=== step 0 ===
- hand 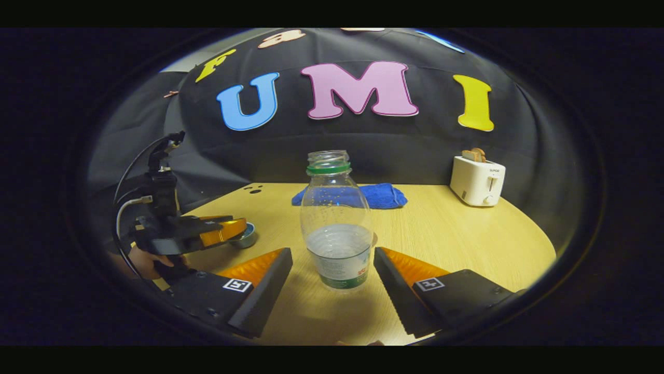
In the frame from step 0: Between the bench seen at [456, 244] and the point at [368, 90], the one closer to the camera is the bench seen at [456, 244].
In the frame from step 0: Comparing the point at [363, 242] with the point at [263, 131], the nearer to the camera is the point at [363, 242].
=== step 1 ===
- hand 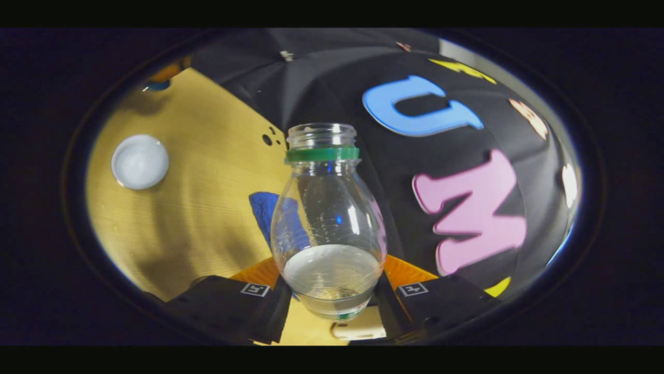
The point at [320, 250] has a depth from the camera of 75 mm.
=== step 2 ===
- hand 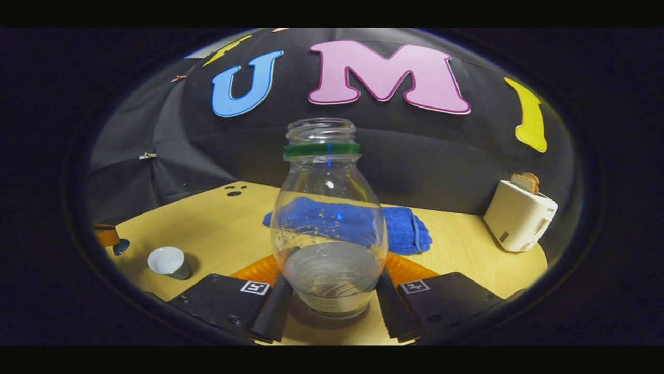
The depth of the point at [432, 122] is 249 mm.
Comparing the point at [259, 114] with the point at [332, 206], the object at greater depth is the point at [259, 114].
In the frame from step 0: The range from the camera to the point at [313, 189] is 133 mm.
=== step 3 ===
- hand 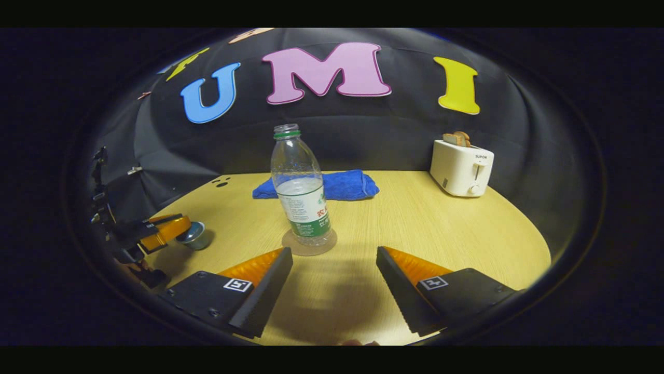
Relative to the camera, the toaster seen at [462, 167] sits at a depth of 275 mm.
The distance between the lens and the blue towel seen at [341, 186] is 383 mm.
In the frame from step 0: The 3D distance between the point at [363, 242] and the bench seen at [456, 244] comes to 257 mm.
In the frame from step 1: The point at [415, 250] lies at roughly 353 mm from the camera.
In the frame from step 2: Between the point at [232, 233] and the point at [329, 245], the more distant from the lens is the point at [232, 233].
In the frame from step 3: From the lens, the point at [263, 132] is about 458 mm away.
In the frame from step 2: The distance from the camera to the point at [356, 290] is 81 mm.
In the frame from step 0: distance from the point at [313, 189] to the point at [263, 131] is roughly 556 mm
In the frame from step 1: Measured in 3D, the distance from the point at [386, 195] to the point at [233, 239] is 347 mm.
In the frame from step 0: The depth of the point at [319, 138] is 531 mm.
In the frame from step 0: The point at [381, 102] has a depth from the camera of 409 mm.
